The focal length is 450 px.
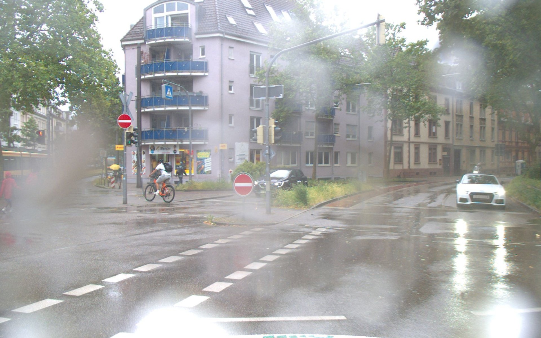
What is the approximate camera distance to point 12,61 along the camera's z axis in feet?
67.6

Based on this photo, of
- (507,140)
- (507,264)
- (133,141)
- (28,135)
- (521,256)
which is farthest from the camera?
(507,140)

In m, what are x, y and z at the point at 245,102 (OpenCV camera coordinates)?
(-2.60, -5.30, 39.99)

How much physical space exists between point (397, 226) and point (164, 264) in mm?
7416

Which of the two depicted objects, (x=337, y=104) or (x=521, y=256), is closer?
(x=521, y=256)

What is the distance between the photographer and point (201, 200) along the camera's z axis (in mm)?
12810

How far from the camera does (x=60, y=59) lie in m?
22.9

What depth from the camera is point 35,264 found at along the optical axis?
23.8ft

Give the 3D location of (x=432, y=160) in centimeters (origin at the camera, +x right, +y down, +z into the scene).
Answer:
(2122, -76, 6119)

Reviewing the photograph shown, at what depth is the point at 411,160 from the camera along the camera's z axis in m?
57.6

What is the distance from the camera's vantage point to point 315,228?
41.9ft

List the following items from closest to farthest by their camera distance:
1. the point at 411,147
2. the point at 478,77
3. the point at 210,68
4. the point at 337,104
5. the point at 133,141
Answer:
the point at 133,141, the point at 478,77, the point at 210,68, the point at 337,104, the point at 411,147

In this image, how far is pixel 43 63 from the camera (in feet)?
73.8

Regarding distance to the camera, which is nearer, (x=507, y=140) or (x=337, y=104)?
(x=337, y=104)

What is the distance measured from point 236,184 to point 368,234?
13.5 feet

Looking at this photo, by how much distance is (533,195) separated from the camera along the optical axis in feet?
56.4

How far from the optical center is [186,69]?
125 ft

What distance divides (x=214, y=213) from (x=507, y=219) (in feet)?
29.4

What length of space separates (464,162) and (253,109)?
40.1m

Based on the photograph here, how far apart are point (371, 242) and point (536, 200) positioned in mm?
10918

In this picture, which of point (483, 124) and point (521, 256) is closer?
point (521, 256)

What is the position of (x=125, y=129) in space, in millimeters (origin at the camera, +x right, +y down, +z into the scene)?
(-6356, -1490, 19406)

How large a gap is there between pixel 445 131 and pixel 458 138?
373 centimetres
